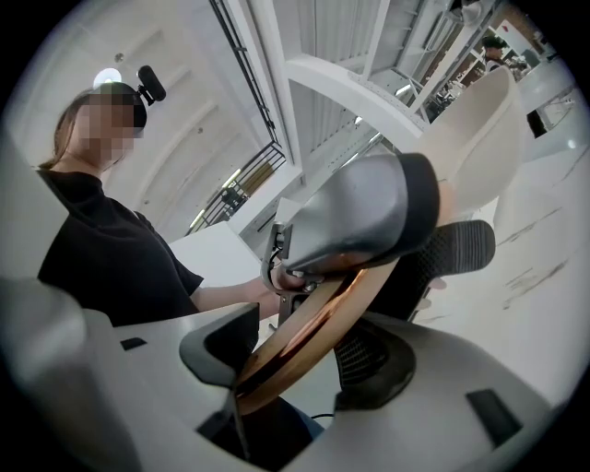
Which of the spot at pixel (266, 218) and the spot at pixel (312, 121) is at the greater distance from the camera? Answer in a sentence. I think the spot at pixel (266, 218).
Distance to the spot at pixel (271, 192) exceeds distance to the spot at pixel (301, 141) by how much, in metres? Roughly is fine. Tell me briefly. 1.1 m, approximately.
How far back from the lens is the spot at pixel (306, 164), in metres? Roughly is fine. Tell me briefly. About 3.2 m from the camera.
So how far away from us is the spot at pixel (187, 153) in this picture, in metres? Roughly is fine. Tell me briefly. Depth: 3.4 m.
